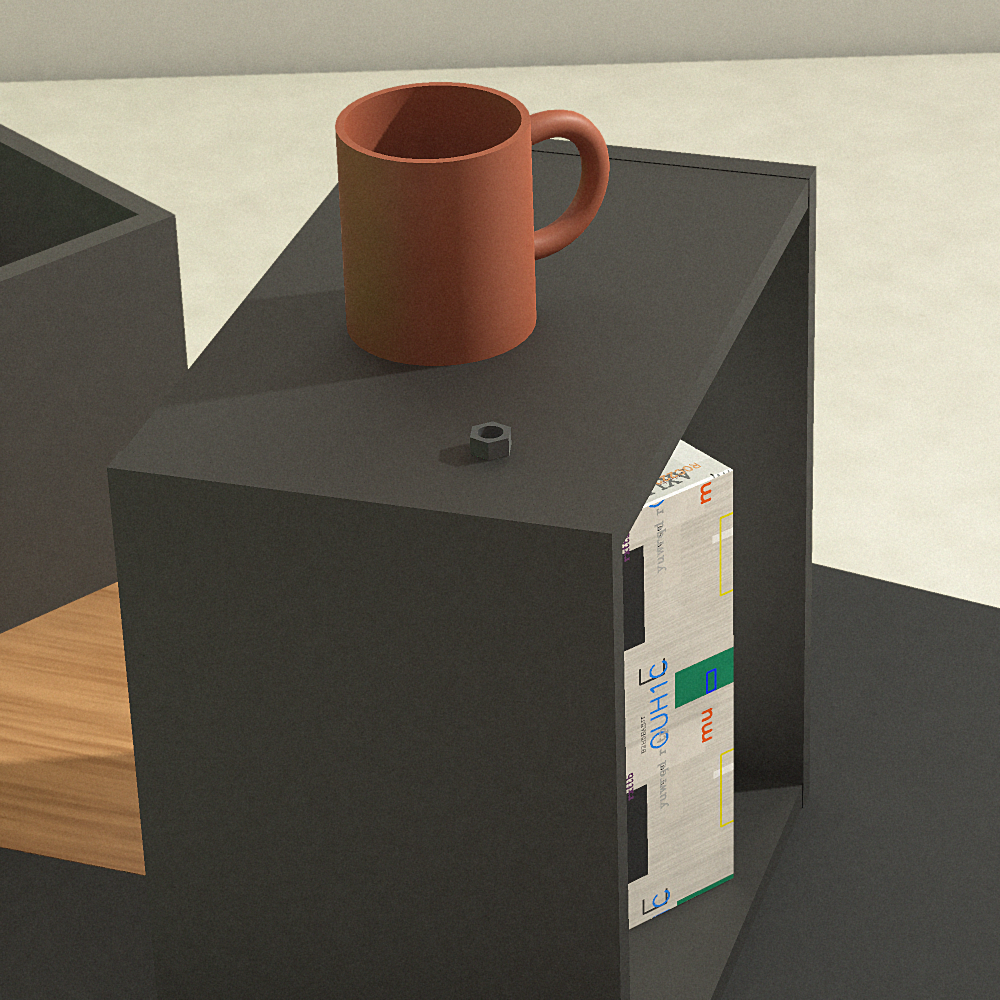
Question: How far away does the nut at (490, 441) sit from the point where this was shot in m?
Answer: 1.25

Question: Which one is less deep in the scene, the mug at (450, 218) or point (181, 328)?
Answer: mug at (450, 218)

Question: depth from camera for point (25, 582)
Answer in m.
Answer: 1.71

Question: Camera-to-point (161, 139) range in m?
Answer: 4.40

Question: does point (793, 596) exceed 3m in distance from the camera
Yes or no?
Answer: no

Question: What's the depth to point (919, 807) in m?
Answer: 1.57

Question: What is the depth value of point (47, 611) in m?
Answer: 1.72

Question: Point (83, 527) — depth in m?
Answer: 1.72

